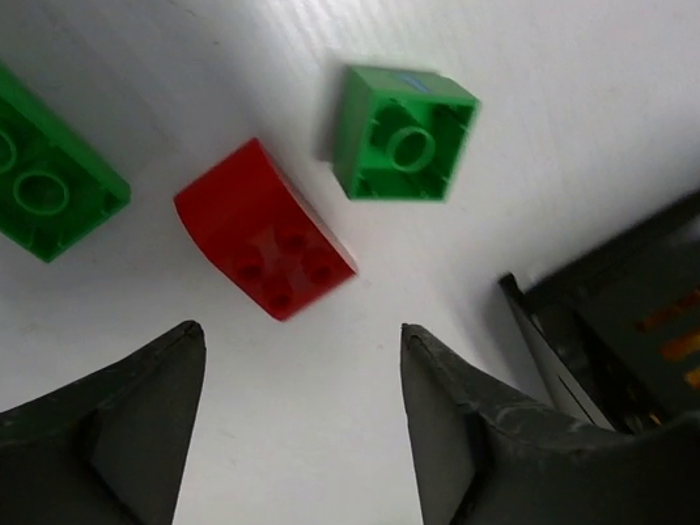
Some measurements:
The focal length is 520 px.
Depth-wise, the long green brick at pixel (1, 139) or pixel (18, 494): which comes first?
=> pixel (18, 494)
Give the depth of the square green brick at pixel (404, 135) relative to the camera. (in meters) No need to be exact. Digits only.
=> 0.15
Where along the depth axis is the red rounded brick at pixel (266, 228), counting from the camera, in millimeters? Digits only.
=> 150
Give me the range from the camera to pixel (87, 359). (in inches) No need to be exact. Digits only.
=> 7
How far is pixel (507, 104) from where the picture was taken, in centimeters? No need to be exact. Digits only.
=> 17
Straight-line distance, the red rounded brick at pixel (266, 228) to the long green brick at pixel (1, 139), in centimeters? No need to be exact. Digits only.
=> 7
